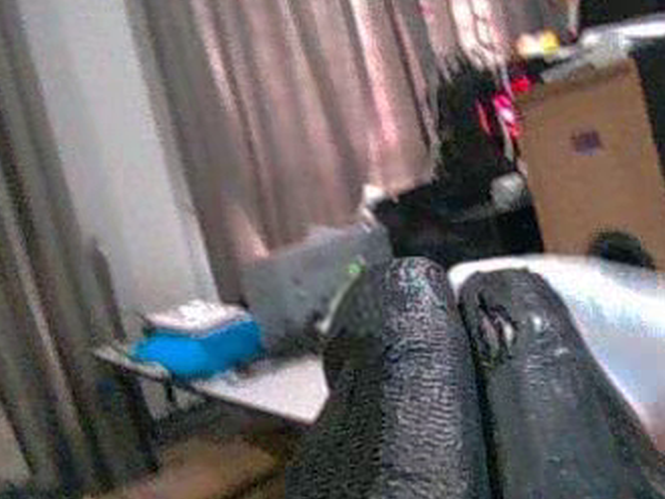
The spot at (605,100) or the spot at (496,330), farther from camera?
The spot at (605,100), it's more distant.
How distant is the spot at (443,419) from the spot at (486,356)?
Just about 0.013 m.
Find the distance between the spot at (486,356) and the camera.
0.075 m or so.
What's the depth to the spot at (465,312)?
Roughly 0.083 m.
How far is the spot at (346,378) from me, looking through this camera?
Approximately 0.072 m.
What distance separates the spot at (518,394) from the camera?
It's roughly 0.069 m from the lens.
What distance separates the spot at (346,378) from the spot at (496,330)?
~0.016 m
What distance is there between the spot at (605,100) and the spot at (465,312)?
Looks like 0.941 m.
